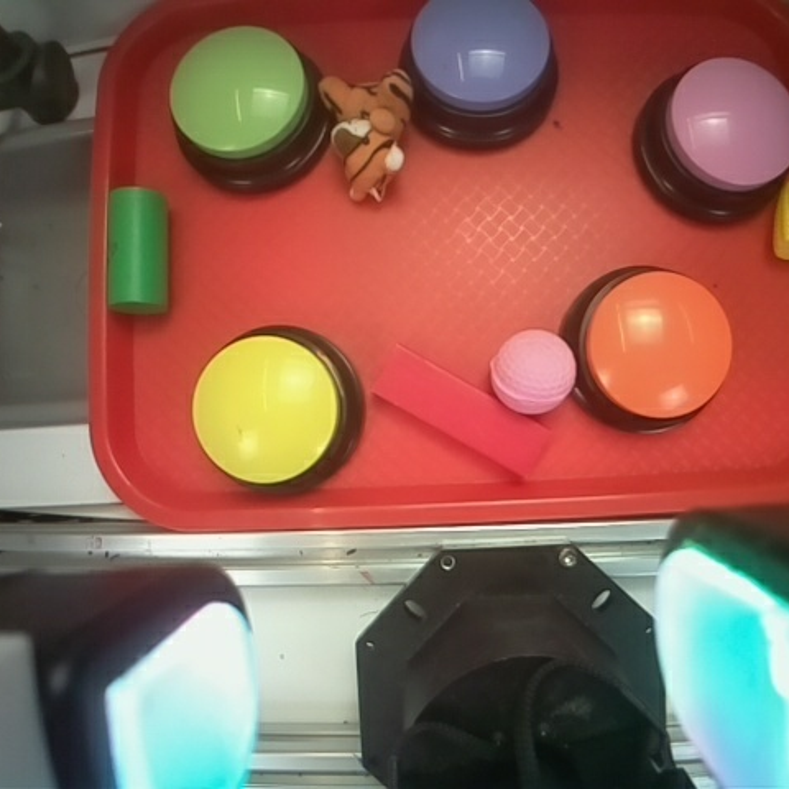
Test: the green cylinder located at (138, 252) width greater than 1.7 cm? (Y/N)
Y
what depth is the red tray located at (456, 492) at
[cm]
28.0
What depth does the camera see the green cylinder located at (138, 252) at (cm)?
26.2
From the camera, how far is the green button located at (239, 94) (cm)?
25.7
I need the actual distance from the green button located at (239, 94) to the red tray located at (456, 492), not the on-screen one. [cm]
22.6
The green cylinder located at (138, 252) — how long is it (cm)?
6.3
